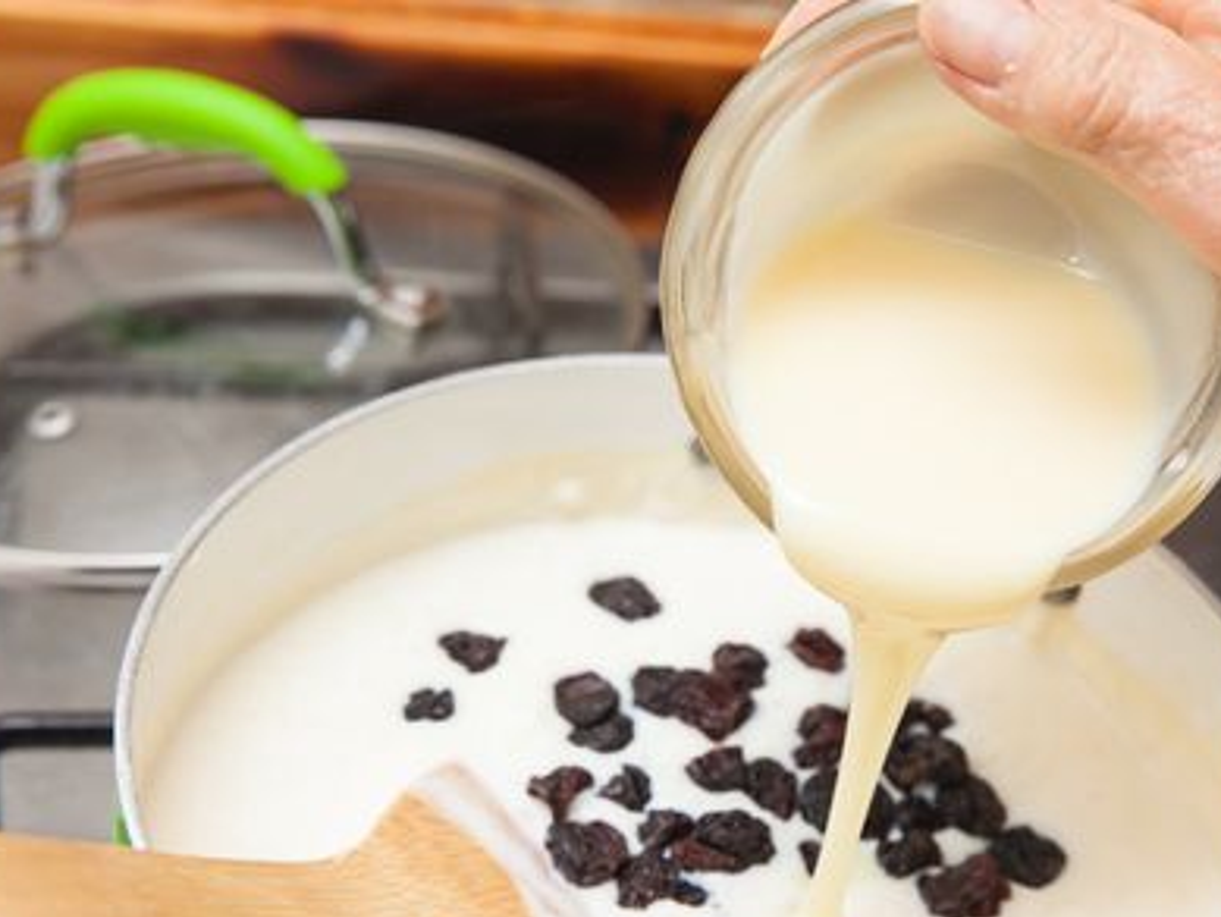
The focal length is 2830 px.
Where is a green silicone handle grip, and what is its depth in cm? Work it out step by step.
Position in the image: (183, 124)
Opposite edges: (42, 102), (343, 164)
Size in the image = sqrt((343 - 42)^2 + (164 - 102)^2) = 307 px
Actual size: about 7.5 cm
Distance from the camera = focal length * actual size / size in the image = 2830 * 7.5 / 307 = 69.1 cm
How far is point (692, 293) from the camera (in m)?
0.532
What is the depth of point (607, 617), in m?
0.633
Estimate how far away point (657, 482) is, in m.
0.660
